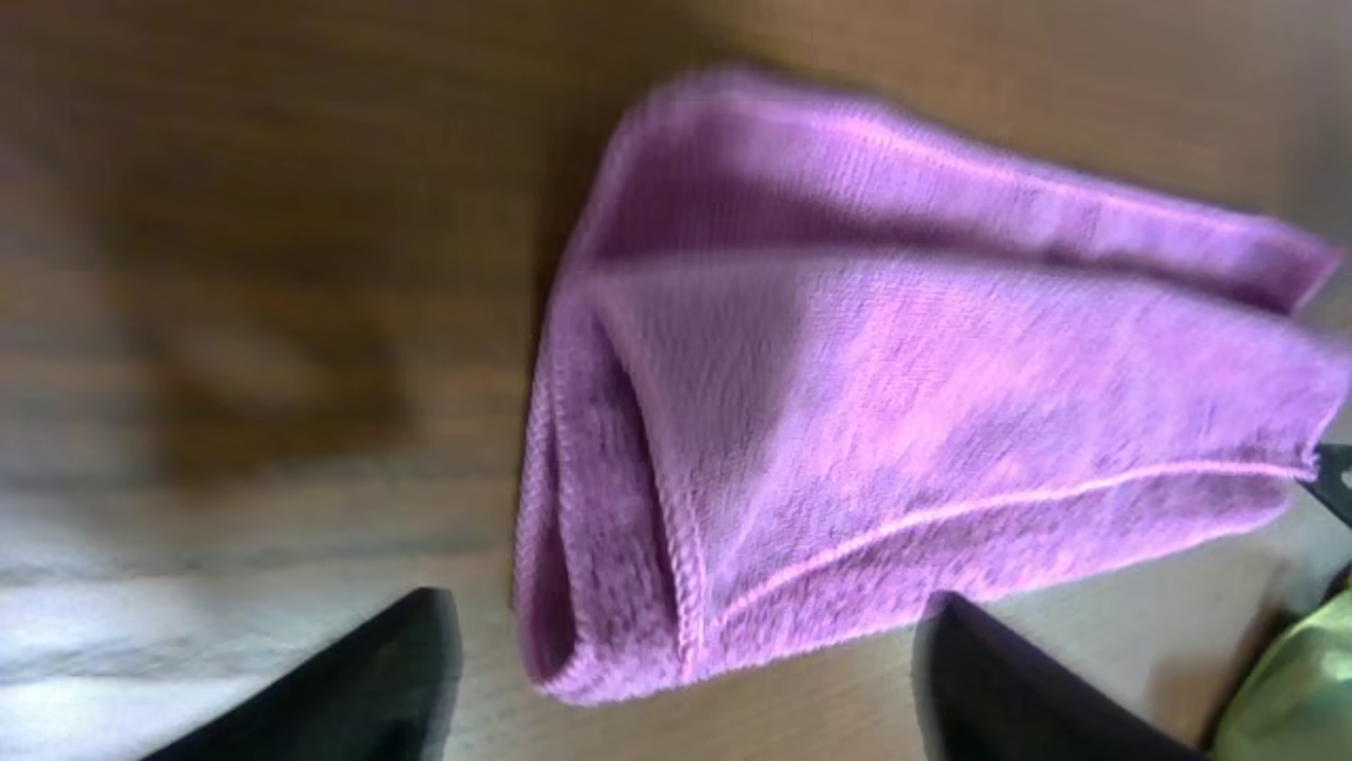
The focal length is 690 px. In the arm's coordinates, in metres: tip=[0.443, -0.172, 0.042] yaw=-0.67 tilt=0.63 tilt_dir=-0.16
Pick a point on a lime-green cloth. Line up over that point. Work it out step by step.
Lime-green cloth: pixel (1289, 711)
Where the gripper would land: (601, 563)
Offset right in the image ≈ 0.376 m
Offset up in the image ≈ -0.167 m
Image right, in the arm's axes = (cos(yaw), sin(yaw)) = (cos(-0.67), sin(-0.67)) = (0.784, -0.621)
Image up, in the arm's axes = (-sin(yaw), cos(yaw)) = (0.621, 0.784)
Move = offset right × image right + offset up × image up = 0.376 × (0.784, -0.621) + (-0.167) × (0.621, 0.784) = (0.191, -0.364) m
Goal = tip + move = (0.443, -0.172) + (0.191, -0.364) = (0.634, -0.536) m
Distance to move = √(0.191² + (-0.364)²) = 0.411 m
Lined up before moving (within 0.02 m)? 0.411 ≥ 0.02, so no
